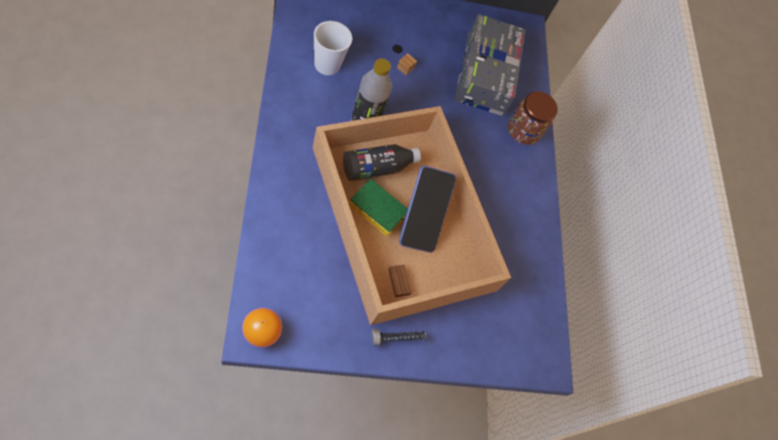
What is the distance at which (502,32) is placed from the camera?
1.49 m

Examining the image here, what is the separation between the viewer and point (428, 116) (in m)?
1.37

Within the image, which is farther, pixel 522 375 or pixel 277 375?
pixel 277 375

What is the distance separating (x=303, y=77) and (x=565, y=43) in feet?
6.01

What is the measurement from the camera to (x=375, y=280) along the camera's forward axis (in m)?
1.25

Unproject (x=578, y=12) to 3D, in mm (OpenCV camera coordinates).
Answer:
(846, -928, 3013)

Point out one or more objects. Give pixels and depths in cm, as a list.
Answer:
- phone (427, 209): 127.3 cm
- bottle (373, 92): 126.5 cm

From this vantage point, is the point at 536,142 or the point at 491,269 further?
the point at 536,142

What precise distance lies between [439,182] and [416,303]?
240 millimetres

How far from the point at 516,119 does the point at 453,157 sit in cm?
19.0

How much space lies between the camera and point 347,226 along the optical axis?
1.22 meters

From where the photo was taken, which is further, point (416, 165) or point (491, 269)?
point (416, 165)

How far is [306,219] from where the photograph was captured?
1279mm

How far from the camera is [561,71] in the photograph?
284.2 cm

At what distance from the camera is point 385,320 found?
1.22 m

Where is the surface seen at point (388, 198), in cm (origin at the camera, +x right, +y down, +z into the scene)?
(-0.1, -4.2, 130.0)

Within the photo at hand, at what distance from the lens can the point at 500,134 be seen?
146.0 cm

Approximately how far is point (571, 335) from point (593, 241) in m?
0.24
